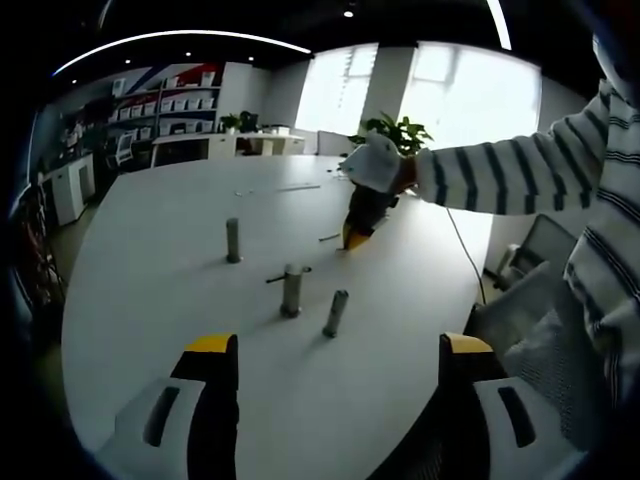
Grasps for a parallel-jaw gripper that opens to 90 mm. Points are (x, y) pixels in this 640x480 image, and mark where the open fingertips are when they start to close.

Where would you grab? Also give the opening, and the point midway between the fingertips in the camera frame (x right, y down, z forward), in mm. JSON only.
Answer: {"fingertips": [[322, 325], [347, 304]], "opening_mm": 44, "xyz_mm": [0, 71, 210]}

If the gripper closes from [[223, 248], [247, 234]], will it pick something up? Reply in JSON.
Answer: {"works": true}

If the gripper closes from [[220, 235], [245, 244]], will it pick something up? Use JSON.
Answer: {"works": true}

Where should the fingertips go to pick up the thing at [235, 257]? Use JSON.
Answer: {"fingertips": [[220, 240], [246, 239]]}

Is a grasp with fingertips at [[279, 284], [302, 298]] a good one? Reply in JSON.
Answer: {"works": true}

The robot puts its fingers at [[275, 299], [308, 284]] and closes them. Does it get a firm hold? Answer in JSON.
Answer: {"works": true}

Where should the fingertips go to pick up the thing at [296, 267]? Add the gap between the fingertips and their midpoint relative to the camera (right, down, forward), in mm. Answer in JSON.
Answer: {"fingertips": [[272, 289], [310, 292]], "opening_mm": 42, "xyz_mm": [-48, 50, 224]}

